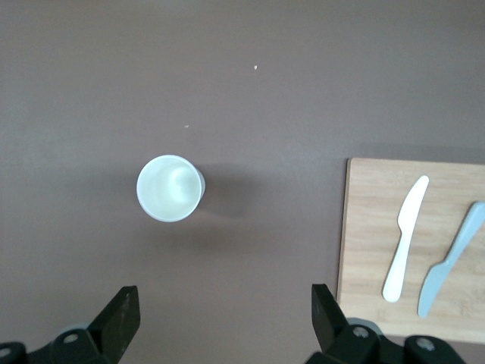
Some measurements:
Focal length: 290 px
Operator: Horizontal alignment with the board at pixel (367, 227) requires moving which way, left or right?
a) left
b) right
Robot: b
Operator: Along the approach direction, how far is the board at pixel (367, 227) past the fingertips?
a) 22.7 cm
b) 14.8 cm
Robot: a
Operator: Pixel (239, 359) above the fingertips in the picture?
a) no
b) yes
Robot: a
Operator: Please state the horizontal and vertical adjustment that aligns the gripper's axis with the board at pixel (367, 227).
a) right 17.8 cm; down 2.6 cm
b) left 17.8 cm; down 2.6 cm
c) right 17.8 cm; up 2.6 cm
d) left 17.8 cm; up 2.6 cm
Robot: a
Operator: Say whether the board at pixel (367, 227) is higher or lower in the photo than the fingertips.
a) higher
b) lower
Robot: a
